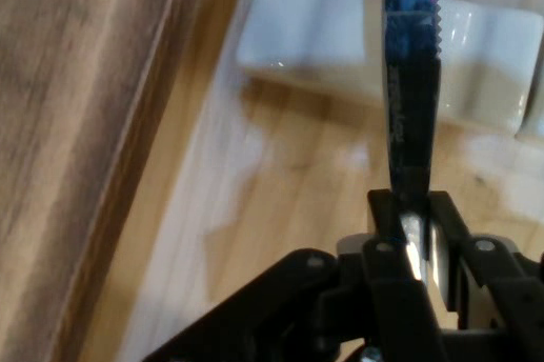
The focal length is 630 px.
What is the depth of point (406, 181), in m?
0.170
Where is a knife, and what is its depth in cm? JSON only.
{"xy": [411, 8], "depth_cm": 15.5}
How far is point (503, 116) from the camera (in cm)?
21.8
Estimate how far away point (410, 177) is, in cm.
16.9
